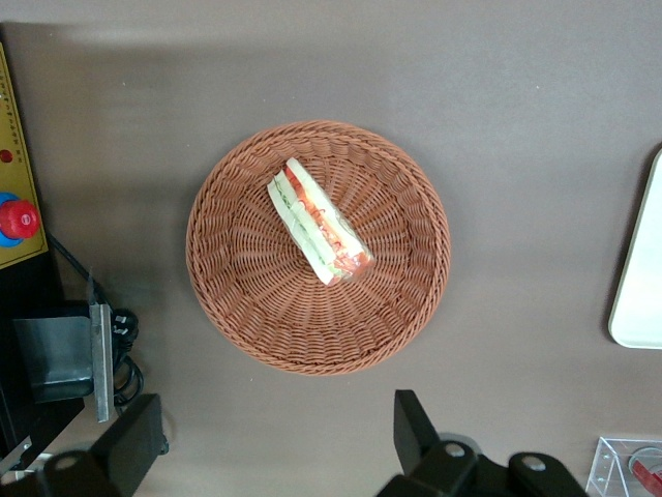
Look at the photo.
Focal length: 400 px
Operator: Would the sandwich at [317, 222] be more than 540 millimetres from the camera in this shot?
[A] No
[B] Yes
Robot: A
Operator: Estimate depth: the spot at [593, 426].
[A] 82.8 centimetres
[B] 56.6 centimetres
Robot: B
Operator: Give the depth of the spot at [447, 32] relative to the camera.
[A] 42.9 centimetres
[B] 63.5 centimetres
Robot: A
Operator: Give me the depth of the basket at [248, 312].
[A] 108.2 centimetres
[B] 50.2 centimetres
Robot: B
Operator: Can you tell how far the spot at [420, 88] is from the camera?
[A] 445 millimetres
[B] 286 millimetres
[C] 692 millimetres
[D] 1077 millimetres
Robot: A
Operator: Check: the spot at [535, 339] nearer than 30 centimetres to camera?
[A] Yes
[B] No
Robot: B
